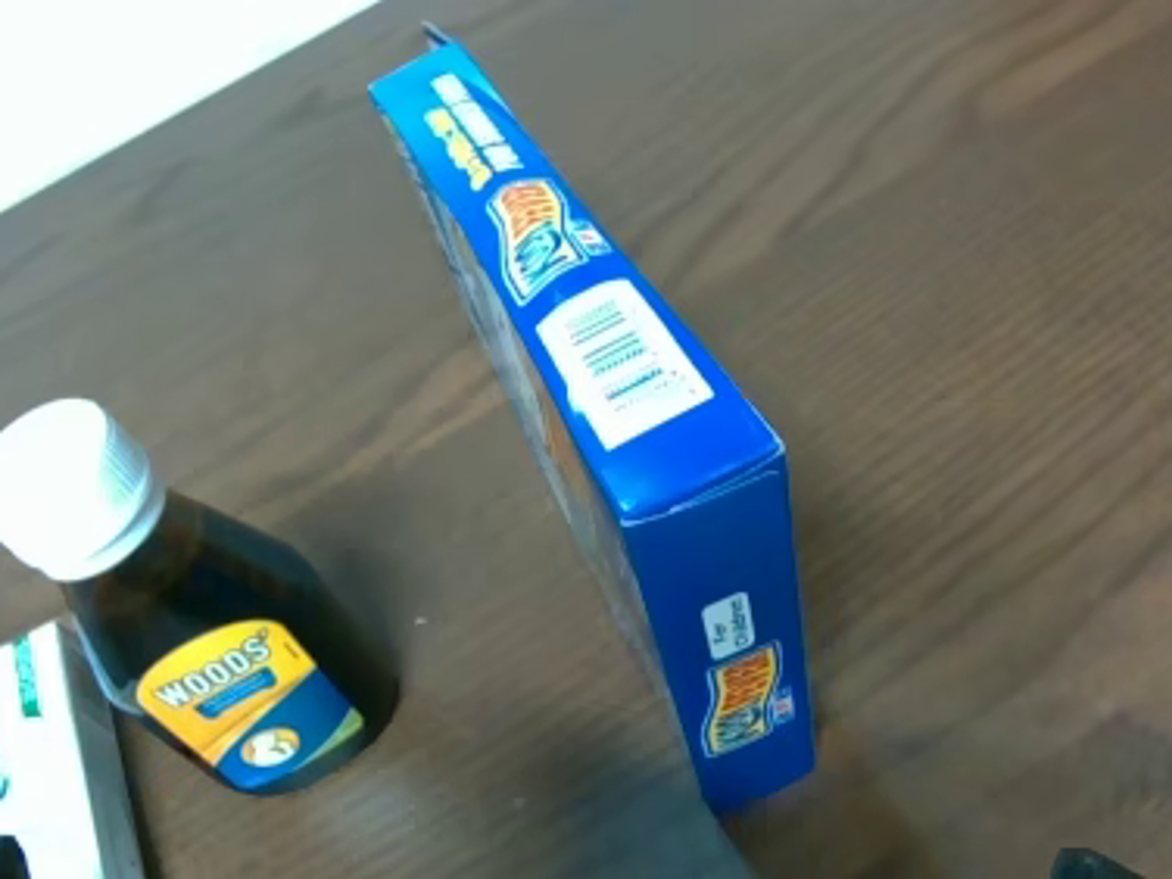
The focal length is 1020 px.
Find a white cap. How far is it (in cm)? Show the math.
Pixel: (67, 494)
Edges: (5, 427), (128, 551)
Size in pixels = sqrt((128 - 5)**2 + (551 - 427)**2) = 175 px
Physical size ~ 3.4 cm
Depth = focal length * physical size / size in pixels = 1020 * 3.4 / 175 = 19.8 cm
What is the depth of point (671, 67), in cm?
41.3
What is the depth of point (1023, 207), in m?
0.301
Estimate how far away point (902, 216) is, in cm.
31.5
